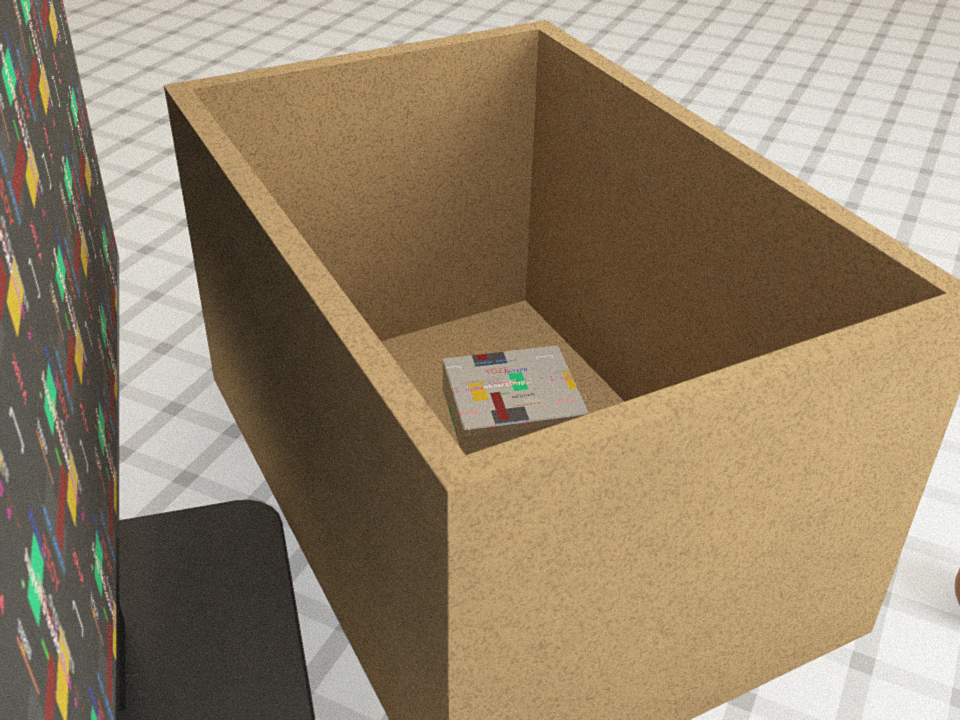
the depth at the box at [508, 395]?
1. 36.7 cm
2. 19.2 cm
3. 70.0 cm
3. 70.0 cm

Compute the depth of point [670, 357] in camera coordinates.
1. 25.2 cm
2. 41.2 cm
3. 67.2 cm
4. 109.8 cm
3. 67.2 cm

What's the range from the camera to point [793, 637]?
1. 54.6 cm
2. 38.6 cm
1. 54.6 cm

